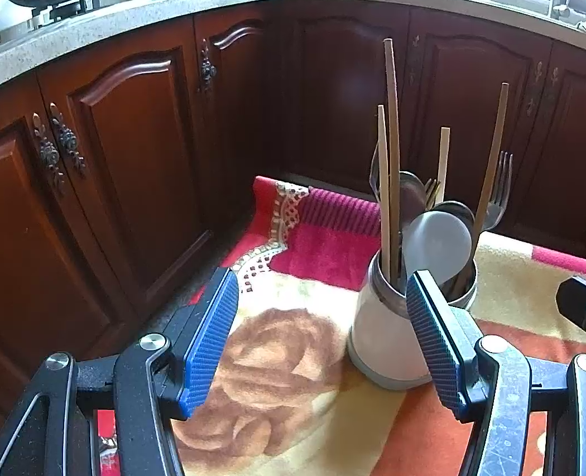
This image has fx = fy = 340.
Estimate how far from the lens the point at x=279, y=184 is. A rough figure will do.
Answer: around 457 millimetres
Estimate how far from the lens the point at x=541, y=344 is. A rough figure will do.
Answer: around 300 millimetres
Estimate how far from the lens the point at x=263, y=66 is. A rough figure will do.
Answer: around 966 millimetres
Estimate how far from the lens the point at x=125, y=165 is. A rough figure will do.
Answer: around 664 millimetres
